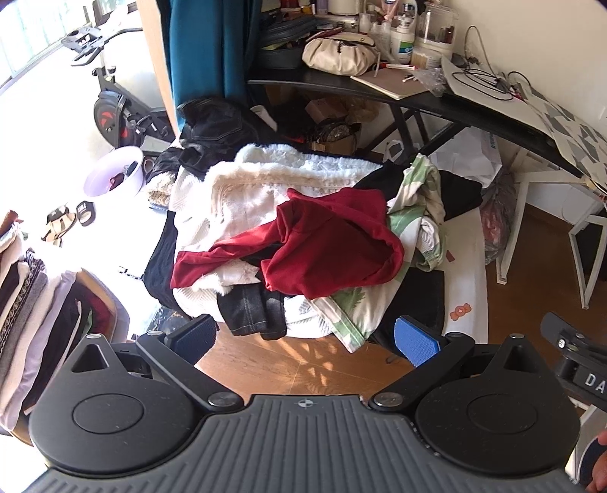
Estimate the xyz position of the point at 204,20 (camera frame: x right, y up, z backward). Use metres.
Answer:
(-0.241, 0.548, -0.473)

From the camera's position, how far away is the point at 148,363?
2.97 inches

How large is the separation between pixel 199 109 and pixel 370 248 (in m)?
0.60

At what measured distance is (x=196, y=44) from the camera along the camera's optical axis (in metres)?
0.53

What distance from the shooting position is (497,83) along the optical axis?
0.69m

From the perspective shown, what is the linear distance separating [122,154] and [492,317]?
223.5cm

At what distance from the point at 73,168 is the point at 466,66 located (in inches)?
89.22

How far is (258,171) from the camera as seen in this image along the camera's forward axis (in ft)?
1.97

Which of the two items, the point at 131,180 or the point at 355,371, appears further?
the point at 131,180

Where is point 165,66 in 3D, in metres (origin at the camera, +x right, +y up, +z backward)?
(-0.432, 0.564, -0.654)

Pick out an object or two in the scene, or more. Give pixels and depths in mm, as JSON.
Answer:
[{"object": "dark red garment", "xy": [330, 247], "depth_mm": 461}, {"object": "fluffy white garment", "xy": [265, 178], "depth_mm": 607}]

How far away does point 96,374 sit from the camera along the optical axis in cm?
5.8

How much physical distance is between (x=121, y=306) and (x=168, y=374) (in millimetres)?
670

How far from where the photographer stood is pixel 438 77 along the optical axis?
611 millimetres

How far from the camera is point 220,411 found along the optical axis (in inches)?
2.26

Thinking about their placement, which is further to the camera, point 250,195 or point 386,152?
point 386,152

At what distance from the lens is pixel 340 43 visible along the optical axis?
24.53 inches

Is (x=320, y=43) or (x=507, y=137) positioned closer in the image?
(x=507, y=137)
